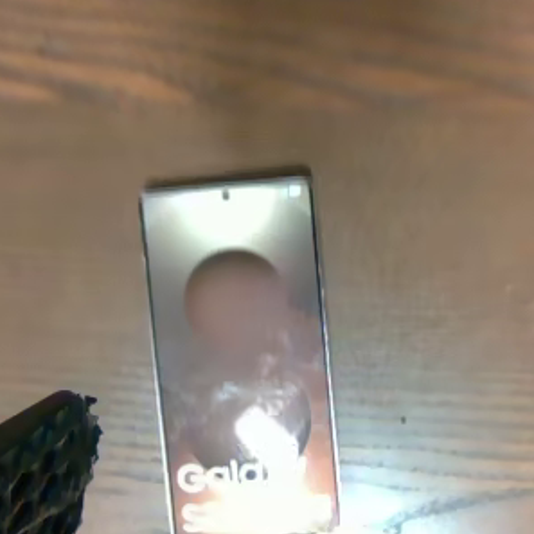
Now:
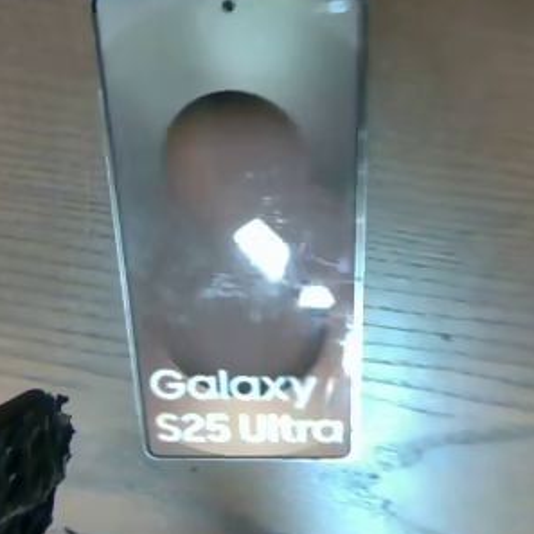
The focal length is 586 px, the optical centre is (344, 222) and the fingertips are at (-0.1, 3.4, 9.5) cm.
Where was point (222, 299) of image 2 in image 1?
[230, 401]
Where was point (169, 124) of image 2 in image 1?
[189, 275]
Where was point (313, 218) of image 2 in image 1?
[292, 332]
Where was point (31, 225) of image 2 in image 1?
[91, 360]
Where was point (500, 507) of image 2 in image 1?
out of view
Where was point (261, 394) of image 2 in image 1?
[264, 478]
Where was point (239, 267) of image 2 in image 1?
[241, 374]
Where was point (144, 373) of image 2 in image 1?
[173, 470]
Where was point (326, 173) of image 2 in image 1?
[298, 299]
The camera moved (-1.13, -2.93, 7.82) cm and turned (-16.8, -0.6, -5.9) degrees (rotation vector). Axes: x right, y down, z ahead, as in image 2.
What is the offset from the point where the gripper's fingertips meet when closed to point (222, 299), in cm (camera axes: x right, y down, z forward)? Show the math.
Match in image 1: (230, 401)
Lens distortion: small
Corrected for the turn = (230, 401) rotated by (16.8, 0.6, 5.9) degrees = (233, 212)
Parallax in y = 212 - 299 = -87 px
Pixels from centre = 212 - 222 = -10 px
Depth = (focal length * move down - pixels from centre * move ahead) / parallax = (586 * (-2.93) - (-10) * 7.82) / (-87) = (-1716.98 - (-78.2)) / (-87) = -1638.78 / (-87) = 18.8 cm
Right of the camera = (x - centre x) * depth / focal length = (222 - 344) * 18.8 / 586 = -3.9 cm
Down from the camera = (y - centre y) * depth / focal length = (299 - 222) * 18.8 / 586 = 2.5 cm
Offset = (right, down, depth) - fingertips = (-3.9, 2.5, 18.8) - (-0.1, 3.4, 9.5) = (-3.8, -0.9, 9.3) cm
Is that point where the fingertips would close? no
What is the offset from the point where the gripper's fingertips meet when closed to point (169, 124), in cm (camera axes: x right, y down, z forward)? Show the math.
Match in image 1: (189, 275)
Lens distortion: small
Corrected for the turn = (189, 275) rotated by (16.8, 0.6, 5.9) degrees = (197, 85)
Parallax in y = 85 - 124 = -39 px
Pixels from centre = 85 - 222 = -137 px
Depth = (focal length * move down - pixels from centre * move ahead) / parallax = (586 * (-2.93) - (-137) * 7.82) / (-39) = (-1716.98 - (-1071.34)) / (-39) = -645.64 / (-39) = 16.6 cm
Right of the camera = (x - centre x) * depth / focal length = (169 - 344) * 16.6 / 586 = -5.0 cm
Down from the camera = (y - centre y) * depth / focal length = (124 - 222) * 16.6 / 586 = -2.8 cm
Offset = (right, down, depth) - fingertips = (-5.0, -2.8, 16.6) - (-0.1, 3.4, 9.5) = (-4.9, -6.2, 7.1) cm
Is that point where the fingertips would close? no
